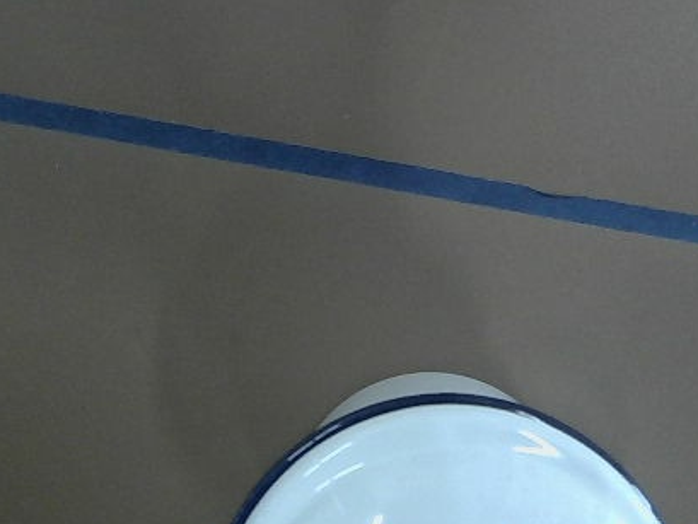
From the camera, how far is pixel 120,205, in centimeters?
28.6 cm
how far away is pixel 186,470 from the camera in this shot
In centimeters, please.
28.4 cm
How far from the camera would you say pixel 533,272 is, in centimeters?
27.7 cm
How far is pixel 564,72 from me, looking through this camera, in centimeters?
27.7 cm
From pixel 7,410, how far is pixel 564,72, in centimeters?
23.1 cm
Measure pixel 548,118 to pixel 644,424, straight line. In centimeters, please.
11.3 cm
